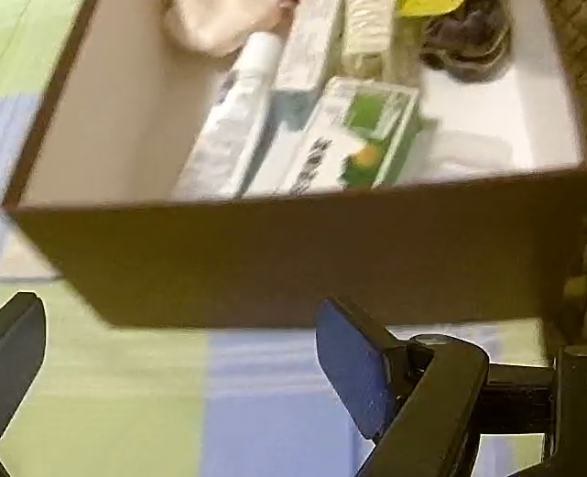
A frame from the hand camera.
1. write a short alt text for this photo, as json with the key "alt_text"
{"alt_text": "an open brown box with a white tube, small cartons and other items inside, seen past the dark fingers of a gripper"}
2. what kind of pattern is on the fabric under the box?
it has big blocks of pale green and blue with some lighter stripes, a bit like plaid.
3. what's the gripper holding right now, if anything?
nothing, it's empty
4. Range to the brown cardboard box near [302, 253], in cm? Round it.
It's roughly 28 cm from the lens.
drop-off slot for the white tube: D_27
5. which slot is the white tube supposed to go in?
the white tube should go in slot D_27.
